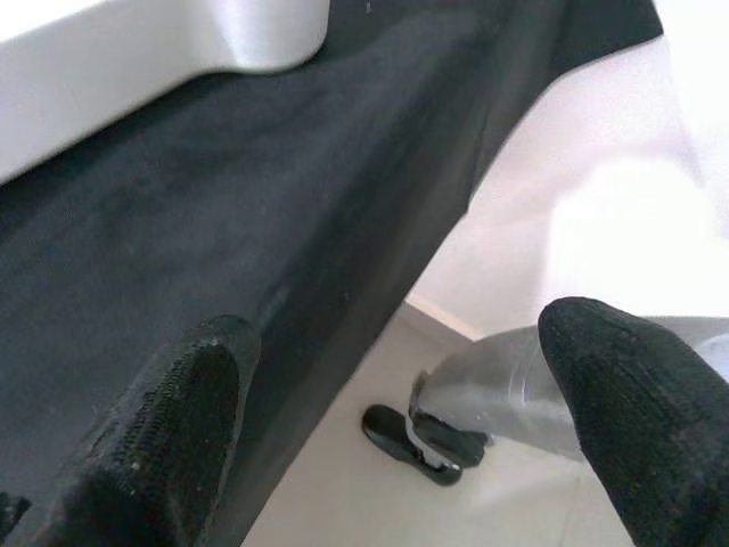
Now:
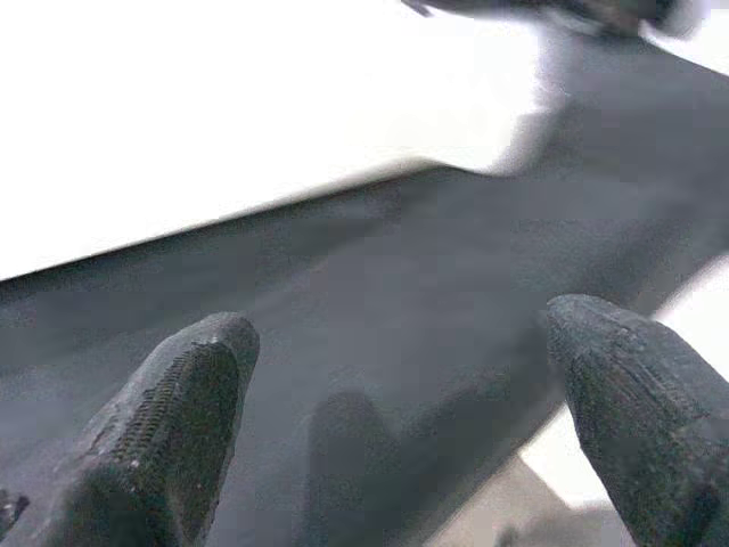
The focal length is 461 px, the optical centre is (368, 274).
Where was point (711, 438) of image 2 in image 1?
on the gripper
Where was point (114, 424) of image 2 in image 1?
on the gripper
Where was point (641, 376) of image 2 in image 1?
on the gripper
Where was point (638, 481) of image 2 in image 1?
on the gripper
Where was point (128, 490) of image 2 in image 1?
on the gripper
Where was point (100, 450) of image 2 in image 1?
on the gripper
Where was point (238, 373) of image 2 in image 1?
on the gripper
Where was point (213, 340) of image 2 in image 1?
on the gripper
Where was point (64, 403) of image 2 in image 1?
out of view
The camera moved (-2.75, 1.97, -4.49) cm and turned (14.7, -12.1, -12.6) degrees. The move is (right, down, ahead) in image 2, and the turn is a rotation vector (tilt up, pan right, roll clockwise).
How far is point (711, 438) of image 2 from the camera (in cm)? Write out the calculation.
In image 1: it moves with the camera, so can't triangulate
Estimated depth ≈ 5.9 cm
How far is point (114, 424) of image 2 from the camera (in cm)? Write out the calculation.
In image 1: it moves with the camera, so can't triangulate
Estimated depth ≈ 6.1 cm
